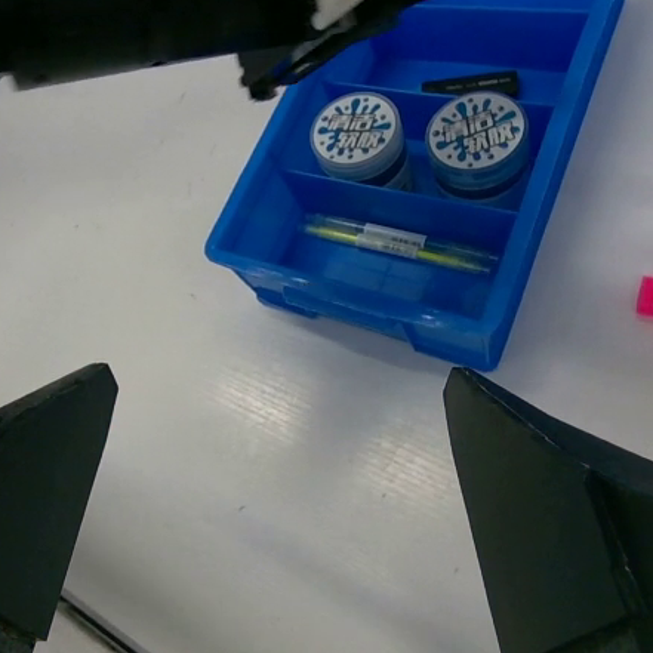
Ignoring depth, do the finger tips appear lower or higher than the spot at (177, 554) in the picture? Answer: higher
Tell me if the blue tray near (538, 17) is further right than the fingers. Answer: yes
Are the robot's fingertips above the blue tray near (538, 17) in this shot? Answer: no
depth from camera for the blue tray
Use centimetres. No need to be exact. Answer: 41 centimetres
